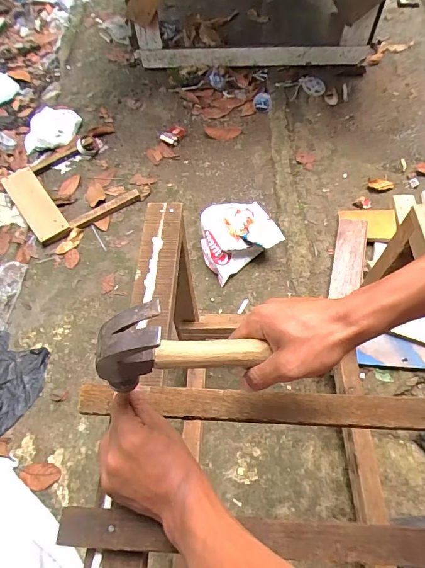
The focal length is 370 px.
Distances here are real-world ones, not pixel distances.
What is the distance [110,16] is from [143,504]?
80.76 inches

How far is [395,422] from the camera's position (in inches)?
15.62

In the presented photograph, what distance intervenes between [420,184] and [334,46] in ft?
2.35

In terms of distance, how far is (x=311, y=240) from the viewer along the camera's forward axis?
1.17 metres

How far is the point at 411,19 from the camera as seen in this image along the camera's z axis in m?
1.88

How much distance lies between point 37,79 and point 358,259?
1.50 m

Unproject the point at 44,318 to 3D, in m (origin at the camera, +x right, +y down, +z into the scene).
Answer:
(-0.480, 0.098, 1.064)

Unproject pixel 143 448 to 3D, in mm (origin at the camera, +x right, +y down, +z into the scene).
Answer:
(-61, 145, 329)

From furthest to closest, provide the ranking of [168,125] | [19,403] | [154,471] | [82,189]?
1. [168,125]
2. [82,189]
3. [19,403]
4. [154,471]

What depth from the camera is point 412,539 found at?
339mm

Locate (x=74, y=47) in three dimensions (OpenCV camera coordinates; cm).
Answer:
(-62.6, -107.0, 168.2)

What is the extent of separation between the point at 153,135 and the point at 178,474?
4.339 feet

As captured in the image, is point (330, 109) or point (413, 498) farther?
point (330, 109)

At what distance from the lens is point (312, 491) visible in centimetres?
83.1

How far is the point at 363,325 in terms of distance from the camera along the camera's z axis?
0.29m

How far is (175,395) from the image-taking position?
41.9cm

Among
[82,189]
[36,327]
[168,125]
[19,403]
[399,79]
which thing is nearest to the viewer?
[19,403]

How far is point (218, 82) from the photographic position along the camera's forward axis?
1.51 m

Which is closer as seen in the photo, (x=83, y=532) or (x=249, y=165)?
(x=83, y=532)

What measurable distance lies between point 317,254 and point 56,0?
181.4 cm

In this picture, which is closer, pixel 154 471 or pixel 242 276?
pixel 154 471

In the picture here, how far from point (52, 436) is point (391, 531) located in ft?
2.63

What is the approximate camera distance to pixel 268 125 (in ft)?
4.76
